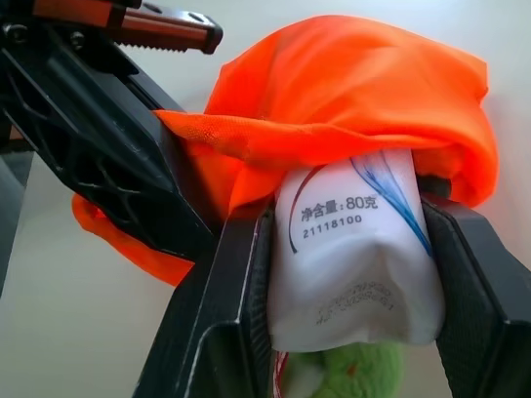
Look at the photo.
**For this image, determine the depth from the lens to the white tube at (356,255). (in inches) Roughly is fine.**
3 inches

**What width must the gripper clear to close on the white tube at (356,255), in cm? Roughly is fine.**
3 centimetres

